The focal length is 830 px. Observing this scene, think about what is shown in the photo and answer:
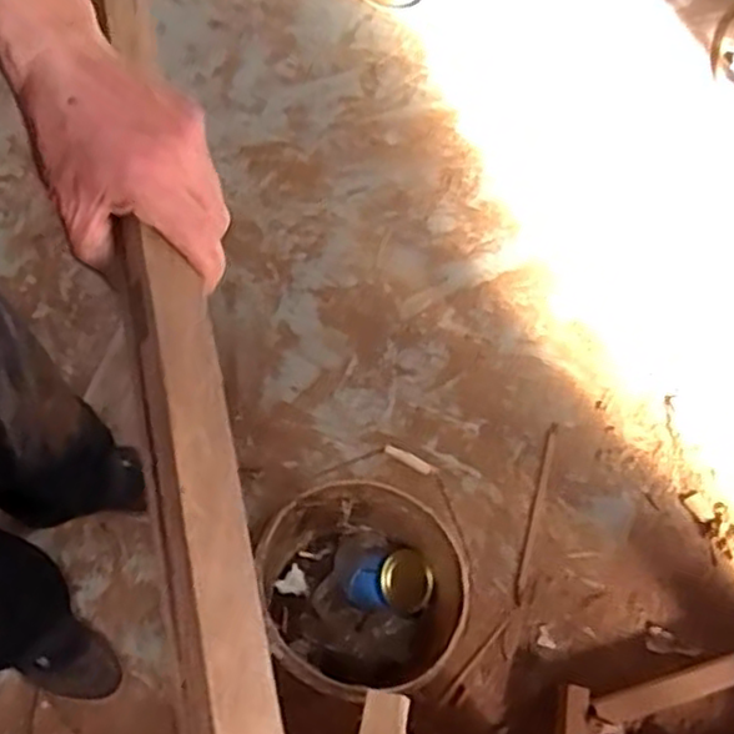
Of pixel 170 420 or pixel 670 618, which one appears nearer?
pixel 170 420

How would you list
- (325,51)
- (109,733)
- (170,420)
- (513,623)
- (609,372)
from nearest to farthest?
(170,420), (109,733), (513,623), (609,372), (325,51)

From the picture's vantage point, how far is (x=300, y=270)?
1437 millimetres

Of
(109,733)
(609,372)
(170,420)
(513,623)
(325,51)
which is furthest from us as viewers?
(325,51)

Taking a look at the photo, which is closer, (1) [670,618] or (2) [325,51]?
(1) [670,618]

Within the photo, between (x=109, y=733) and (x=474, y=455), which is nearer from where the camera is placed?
(x=109, y=733)

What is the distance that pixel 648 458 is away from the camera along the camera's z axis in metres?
1.37

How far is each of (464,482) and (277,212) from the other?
57.6 centimetres

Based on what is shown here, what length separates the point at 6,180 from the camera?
1406 mm

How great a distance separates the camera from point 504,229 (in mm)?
1527

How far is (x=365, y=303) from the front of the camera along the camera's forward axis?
142.7cm

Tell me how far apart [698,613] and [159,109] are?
1.16 meters

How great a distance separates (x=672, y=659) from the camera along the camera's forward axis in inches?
48.56

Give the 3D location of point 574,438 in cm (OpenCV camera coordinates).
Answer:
(33.6, 11.7, 137.3)

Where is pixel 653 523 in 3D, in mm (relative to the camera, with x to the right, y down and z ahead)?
(447, 246, 1331)

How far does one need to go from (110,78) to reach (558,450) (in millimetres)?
1096

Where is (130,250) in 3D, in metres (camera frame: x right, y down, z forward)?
(-0.119, -0.059, 0.412)

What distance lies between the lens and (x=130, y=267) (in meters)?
0.41

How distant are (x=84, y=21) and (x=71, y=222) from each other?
97 mm

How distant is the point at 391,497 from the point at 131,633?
0.44 m

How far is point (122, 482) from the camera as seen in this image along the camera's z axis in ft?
4.01

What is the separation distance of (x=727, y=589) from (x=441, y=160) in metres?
0.87

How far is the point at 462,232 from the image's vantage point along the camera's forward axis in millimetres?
1496
